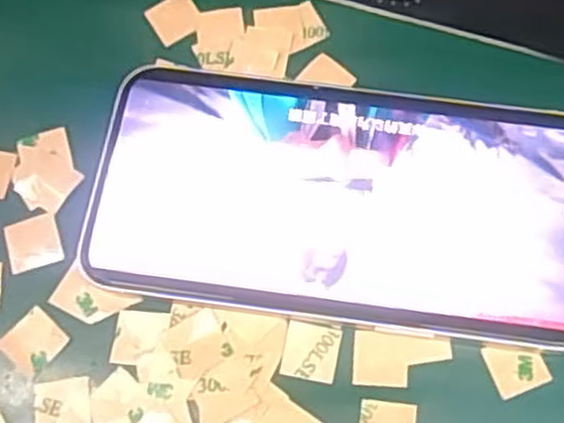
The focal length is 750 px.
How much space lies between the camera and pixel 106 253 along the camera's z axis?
21.7 centimetres

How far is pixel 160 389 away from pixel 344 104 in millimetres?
97

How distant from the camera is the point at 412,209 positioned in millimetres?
212

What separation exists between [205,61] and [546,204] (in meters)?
0.115

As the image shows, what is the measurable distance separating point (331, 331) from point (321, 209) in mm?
35

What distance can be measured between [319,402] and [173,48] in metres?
0.120

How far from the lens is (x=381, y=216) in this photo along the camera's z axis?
0.696ft

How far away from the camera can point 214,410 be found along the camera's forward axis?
20.6 centimetres

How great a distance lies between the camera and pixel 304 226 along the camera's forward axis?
214mm

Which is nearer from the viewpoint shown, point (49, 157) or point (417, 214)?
point (417, 214)

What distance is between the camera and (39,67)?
0.245 metres

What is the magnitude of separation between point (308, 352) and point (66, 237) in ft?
0.259

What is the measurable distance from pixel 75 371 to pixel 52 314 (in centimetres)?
1.8

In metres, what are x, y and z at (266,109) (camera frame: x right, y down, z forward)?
(-0.004, -0.031, 0.225)

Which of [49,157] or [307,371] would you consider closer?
[307,371]

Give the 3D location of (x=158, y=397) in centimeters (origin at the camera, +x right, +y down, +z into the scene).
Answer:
(-3.3, 5.1, 20.8)

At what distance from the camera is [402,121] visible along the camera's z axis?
0.220 metres

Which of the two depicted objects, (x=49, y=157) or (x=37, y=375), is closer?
(x=37, y=375)

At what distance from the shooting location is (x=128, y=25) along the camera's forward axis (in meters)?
0.248

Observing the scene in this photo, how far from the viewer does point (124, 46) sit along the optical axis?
9.65 inches

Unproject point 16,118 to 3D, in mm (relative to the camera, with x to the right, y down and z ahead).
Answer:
(-81, -29, 240)
